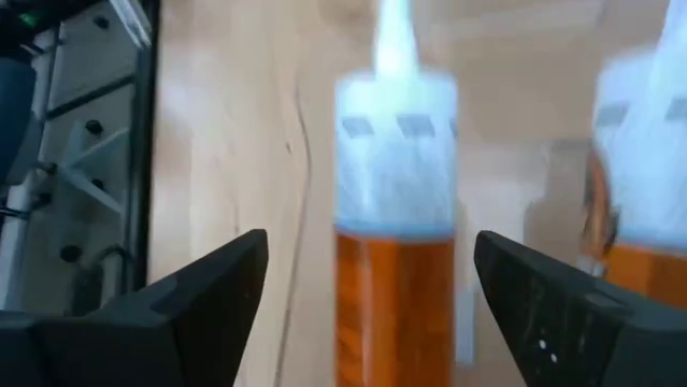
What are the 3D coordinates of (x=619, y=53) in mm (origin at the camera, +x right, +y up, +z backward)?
(165, 84, -206)

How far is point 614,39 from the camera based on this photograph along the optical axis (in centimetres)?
21.0

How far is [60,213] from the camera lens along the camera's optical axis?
1.441m

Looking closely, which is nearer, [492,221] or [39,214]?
[492,221]

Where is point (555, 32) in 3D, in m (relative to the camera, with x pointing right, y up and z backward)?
(0.137, 0.104, -0.224)

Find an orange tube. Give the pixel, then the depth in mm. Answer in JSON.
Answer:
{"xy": [395, 258], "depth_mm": 110}

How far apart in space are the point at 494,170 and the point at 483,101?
0.159 ft

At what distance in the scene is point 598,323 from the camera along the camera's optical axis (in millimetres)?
65

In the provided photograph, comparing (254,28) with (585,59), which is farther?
(254,28)

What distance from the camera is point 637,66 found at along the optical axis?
10.8 cm

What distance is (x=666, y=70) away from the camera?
0.101 m

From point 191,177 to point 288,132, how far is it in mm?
97

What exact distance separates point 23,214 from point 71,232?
378mm

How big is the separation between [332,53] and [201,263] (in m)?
0.246

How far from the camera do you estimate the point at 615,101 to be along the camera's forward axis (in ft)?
0.378

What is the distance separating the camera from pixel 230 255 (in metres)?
0.084

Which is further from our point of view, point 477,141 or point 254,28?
point 254,28

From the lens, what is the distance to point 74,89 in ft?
5.912
